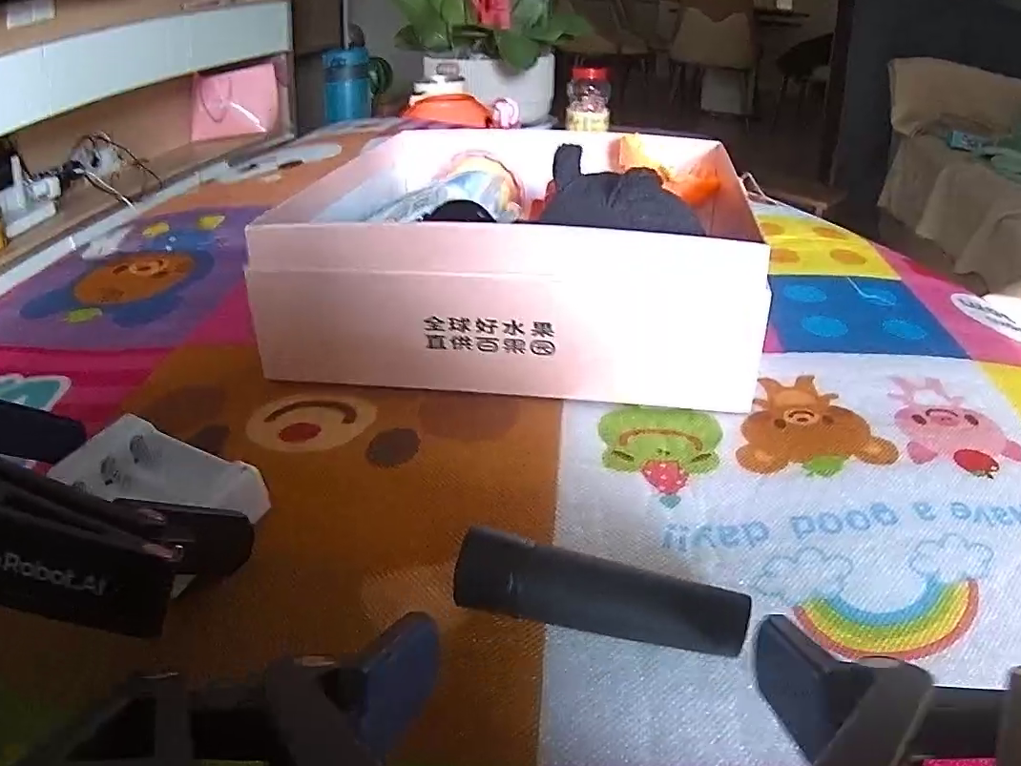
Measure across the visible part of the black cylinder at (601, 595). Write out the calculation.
Actual size ≈ 1.8 cm
Edge pixels: (595, 631), (609, 560)
Size in pixels = √((609 - 595)² + (631 - 560)²) = 72 px
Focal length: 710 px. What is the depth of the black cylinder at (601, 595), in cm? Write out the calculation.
Depth = focal length · actual size / size in pixels = 710 · 1.8 / 72 = 17.8 cm
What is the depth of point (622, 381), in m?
0.262
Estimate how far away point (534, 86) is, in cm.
119.2
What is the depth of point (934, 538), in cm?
20.2
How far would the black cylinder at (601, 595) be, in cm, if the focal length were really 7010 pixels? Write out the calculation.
Depth = focal length · actual size / size in pixels = 7010 · 1.8 / 72 = 175.2 cm
